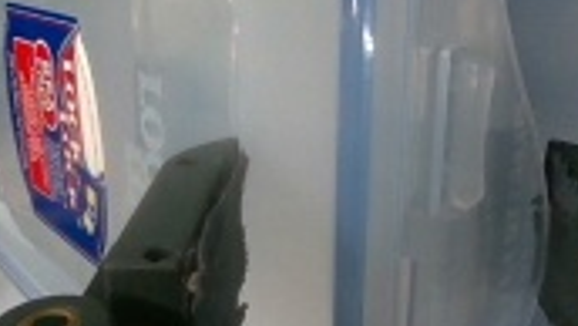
**Compared with pixel (320, 290), is pixel (92, 119) closer to the camera? Write 1 for yes and 0 for no.**
0

**Measure the straight-line distance from pixel (92, 119) to pixel (186, 216). Measure in cm.**
10.1

**Is pixel (186, 216) nearer than 20 centimeters to the camera or not? Write 1 for yes and 0 for no.**
1

**Need depth of pixel (431, 38) from the camera. Measure in cm.**
8.2

**If I'm looking through this camera, how far away is pixel (220, 216)? Measure in cm.**
8.7

